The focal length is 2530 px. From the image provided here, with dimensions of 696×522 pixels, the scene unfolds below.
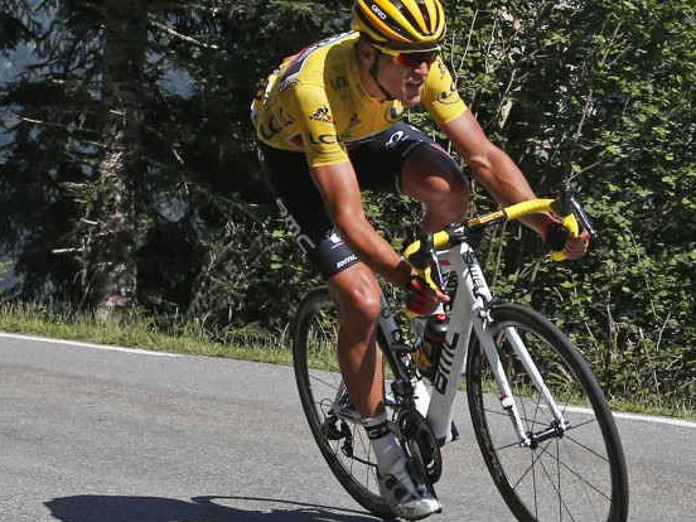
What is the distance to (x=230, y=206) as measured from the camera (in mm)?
35656

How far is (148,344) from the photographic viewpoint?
1985 cm

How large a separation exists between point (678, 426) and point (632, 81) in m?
14.2

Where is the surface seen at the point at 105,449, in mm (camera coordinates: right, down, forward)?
(-1131, 879, 11769)

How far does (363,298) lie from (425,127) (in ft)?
57.3

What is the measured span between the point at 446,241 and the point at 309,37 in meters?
24.2

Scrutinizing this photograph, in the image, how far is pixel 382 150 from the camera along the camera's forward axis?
10145 mm

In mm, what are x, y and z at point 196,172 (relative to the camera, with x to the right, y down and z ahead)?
(-2282, -1335, 37953)

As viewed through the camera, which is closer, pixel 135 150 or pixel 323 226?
pixel 323 226

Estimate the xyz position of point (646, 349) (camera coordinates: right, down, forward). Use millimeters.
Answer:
(2635, 786, 22430)

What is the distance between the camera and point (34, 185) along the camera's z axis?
134ft

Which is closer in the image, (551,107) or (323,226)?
(323,226)

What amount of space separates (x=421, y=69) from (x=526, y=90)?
20247 mm

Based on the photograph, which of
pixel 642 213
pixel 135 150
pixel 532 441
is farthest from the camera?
pixel 135 150

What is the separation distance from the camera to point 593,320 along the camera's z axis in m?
25.4

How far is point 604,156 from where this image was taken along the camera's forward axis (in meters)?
26.8

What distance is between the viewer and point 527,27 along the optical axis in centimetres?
2877

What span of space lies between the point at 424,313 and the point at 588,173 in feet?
64.8

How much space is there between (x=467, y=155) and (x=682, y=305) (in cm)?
1534

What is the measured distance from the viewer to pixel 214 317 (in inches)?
1368

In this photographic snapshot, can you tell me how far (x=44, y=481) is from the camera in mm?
10414

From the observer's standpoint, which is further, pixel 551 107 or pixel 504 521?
pixel 551 107

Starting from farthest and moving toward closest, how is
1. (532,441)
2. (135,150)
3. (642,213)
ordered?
(135,150)
(642,213)
(532,441)
